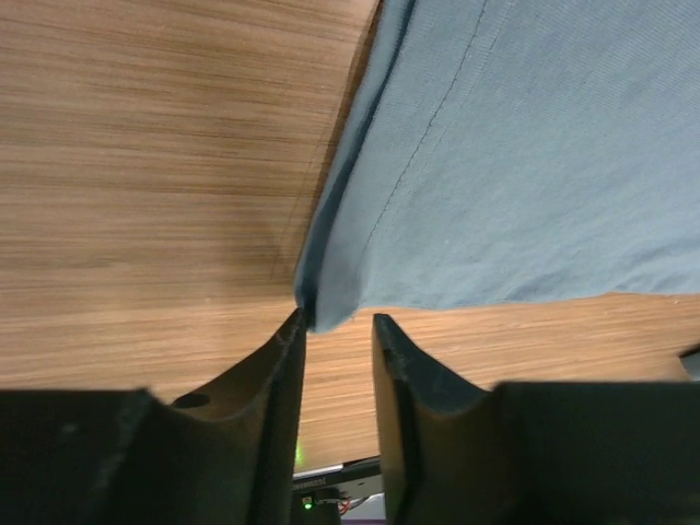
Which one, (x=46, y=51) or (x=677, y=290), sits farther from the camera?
(x=677, y=290)

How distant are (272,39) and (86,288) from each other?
91 millimetres

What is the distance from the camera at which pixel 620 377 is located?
1.247 ft

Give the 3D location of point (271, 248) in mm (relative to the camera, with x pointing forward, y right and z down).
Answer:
(135, -25, -5)

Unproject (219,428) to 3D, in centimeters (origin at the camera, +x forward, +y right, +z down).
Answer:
(4.5, -1.4, 1.7)

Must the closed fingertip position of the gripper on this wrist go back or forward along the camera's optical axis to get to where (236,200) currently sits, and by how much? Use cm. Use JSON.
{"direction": "back", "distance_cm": 3.2}

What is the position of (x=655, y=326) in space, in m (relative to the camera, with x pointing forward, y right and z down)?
(0.298, 0.214, 0.043)

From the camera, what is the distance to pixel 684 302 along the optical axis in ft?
0.903

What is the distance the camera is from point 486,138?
12.3 centimetres

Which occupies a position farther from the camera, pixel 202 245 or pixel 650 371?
pixel 650 371

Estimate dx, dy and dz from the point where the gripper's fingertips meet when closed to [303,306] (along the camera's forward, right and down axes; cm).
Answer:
(1.0, -1.4, -0.3)

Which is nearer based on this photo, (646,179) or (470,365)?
(646,179)

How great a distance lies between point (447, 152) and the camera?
0.123 metres

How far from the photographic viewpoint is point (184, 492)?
4.3cm

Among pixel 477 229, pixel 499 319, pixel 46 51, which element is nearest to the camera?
pixel 46 51

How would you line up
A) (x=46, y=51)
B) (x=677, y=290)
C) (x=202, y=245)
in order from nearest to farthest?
(x=46, y=51) → (x=202, y=245) → (x=677, y=290)

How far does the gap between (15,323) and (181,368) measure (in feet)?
0.197

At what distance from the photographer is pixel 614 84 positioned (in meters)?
0.121

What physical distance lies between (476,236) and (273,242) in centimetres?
7.3

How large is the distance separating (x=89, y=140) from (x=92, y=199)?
17 millimetres

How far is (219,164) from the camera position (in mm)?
107

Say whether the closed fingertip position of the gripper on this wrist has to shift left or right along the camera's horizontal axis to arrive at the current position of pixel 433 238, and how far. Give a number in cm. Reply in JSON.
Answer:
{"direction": "right", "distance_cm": 3.2}

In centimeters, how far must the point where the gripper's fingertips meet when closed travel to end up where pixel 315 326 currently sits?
2.2

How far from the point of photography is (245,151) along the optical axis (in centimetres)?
10.7

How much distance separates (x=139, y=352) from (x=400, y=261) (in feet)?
0.335

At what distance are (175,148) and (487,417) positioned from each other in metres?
0.091

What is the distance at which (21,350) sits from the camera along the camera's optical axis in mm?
140
